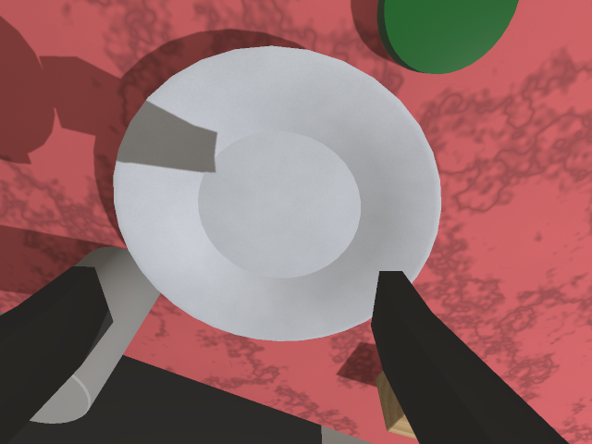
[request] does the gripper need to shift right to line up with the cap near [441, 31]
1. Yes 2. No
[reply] 1. Yes
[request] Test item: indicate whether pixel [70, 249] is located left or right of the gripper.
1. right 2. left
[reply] 2. left
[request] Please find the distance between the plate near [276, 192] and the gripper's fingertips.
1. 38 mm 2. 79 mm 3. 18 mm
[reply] 2. 79 mm
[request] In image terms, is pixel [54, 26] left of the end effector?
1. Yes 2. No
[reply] 1. Yes
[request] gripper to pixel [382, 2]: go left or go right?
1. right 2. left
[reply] 1. right
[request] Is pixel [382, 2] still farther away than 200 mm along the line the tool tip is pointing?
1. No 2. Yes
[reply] 1. No
